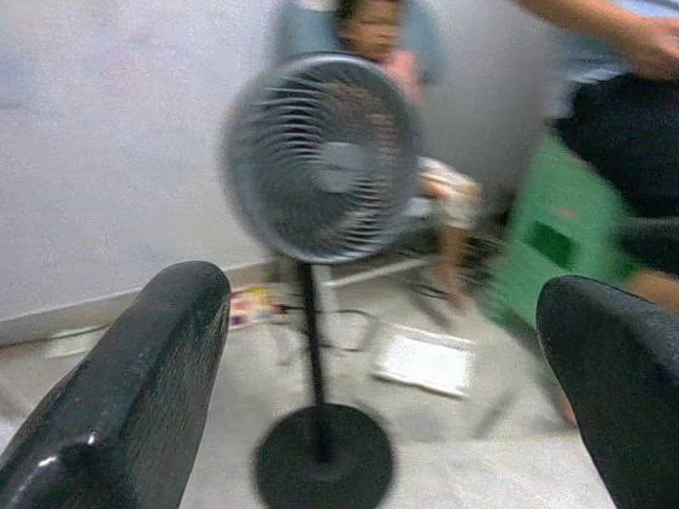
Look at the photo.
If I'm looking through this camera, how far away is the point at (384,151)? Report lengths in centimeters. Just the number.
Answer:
65.9
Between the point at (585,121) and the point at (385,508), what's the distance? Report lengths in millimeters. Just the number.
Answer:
858
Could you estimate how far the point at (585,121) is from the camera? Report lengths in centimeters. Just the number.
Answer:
97.2
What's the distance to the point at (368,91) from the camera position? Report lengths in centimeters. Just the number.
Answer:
62.1
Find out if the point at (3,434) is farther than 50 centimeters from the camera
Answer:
no
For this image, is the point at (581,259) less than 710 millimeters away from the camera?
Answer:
no
